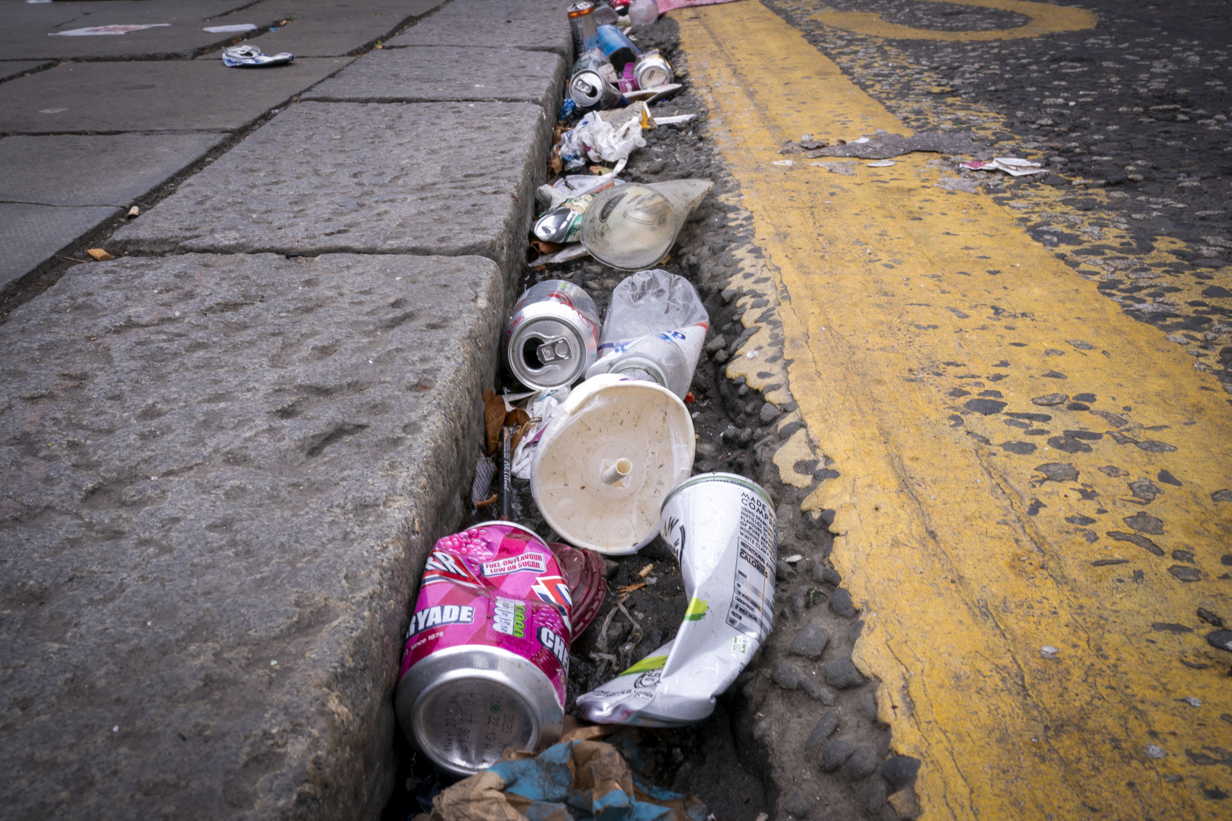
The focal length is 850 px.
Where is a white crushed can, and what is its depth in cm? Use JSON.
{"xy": [714, 611], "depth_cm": 34.3}
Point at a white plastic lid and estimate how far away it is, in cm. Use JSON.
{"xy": [611, 463], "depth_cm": 43.4}
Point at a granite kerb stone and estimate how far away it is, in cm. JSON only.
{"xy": [365, 184], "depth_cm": 61.4}
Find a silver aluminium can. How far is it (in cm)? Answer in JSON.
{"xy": [477, 707], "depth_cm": 31.3}
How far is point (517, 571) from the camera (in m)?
0.351
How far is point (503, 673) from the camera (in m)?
0.306
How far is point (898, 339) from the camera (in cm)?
48.7
